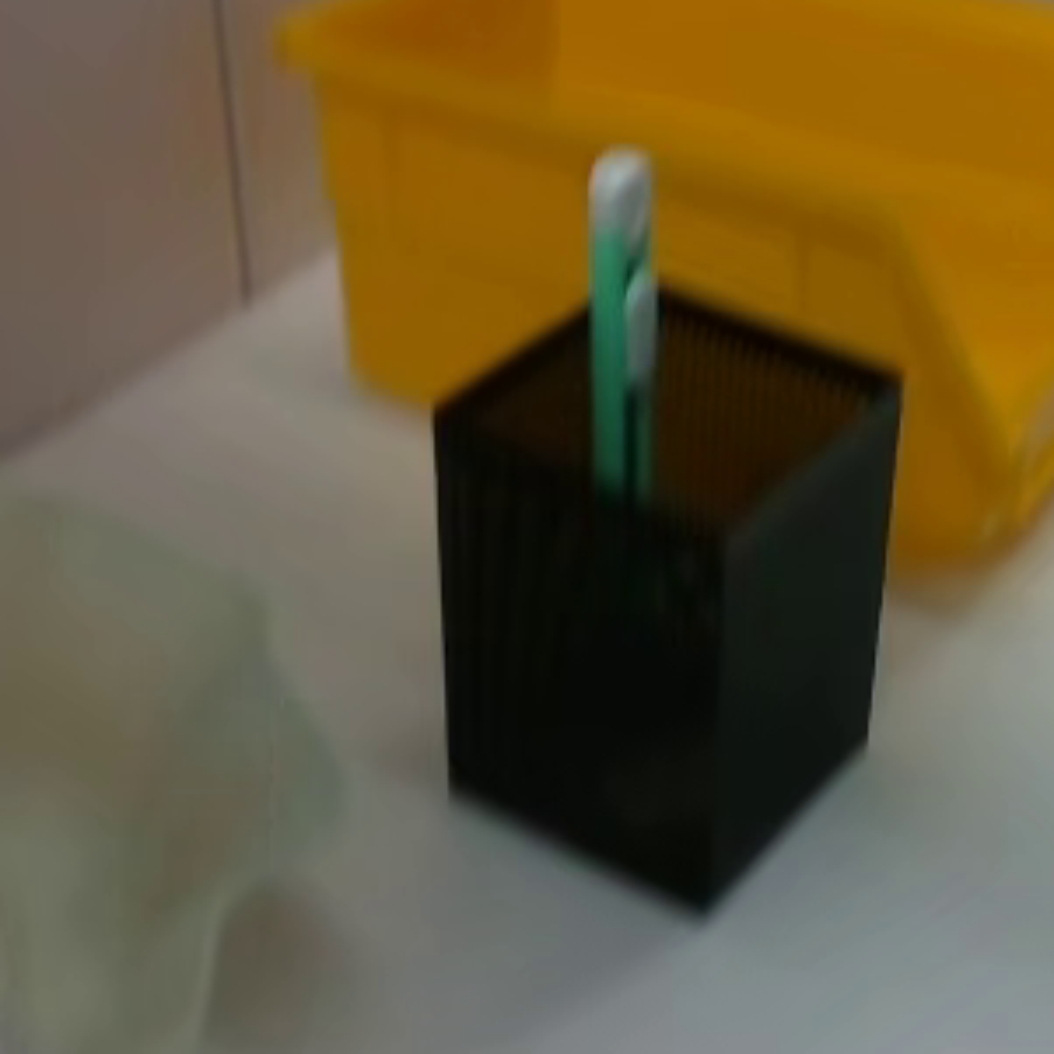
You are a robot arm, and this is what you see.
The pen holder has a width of 97 millimetres.
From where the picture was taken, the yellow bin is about 640 millimetres away.
